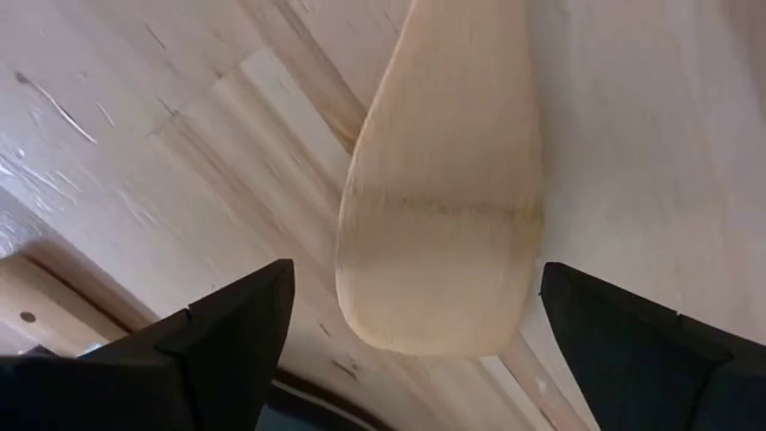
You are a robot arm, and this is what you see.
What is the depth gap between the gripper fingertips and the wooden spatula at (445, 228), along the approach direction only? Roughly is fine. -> About 1 cm.
